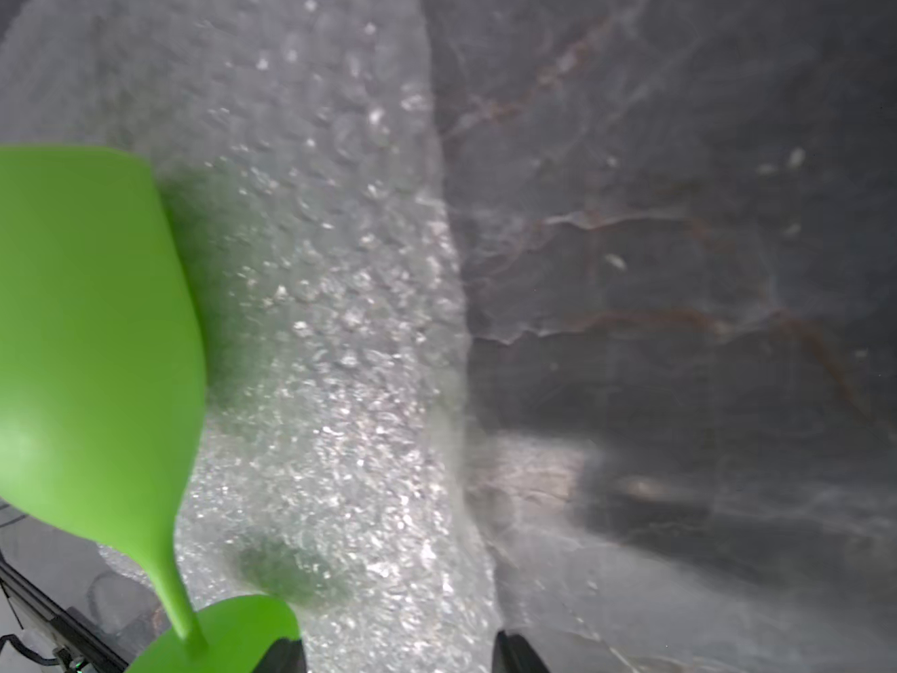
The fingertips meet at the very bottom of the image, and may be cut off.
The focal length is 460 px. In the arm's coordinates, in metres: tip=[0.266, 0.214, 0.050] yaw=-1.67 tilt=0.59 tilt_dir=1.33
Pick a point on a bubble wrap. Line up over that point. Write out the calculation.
Bubble wrap: at (268, 93)
Where the gripper would land: (485, 539)
Offset right in the picture ≈ -0.068 m
Offset up in the picture ≈ 0.108 m
Picture right, in the arm's axes = (cos(yaw), sin(yaw)) = (cos(-1.67), sin(-1.67)) = (-0.099, -0.995)
Picture up, in the arm's axes = (-sin(yaw), cos(yaw)) = (0.995, -0.099)
Move = offset right × picture right + offset up × picture up = -0.068 × (-0.099, -0.995) + 0.108 × (0.995, -0.099) = (0.114, 0.057) m
Goal = tip + move = (0.266, 0.214) + (0.114, 0.057) = (0.380, 0.271) m
Distance to move = √(0.114² + 0.057²) = 0.127 m
Lined up to begin with (within 0.02 m)? 0.127 ≥ 0.02, so no
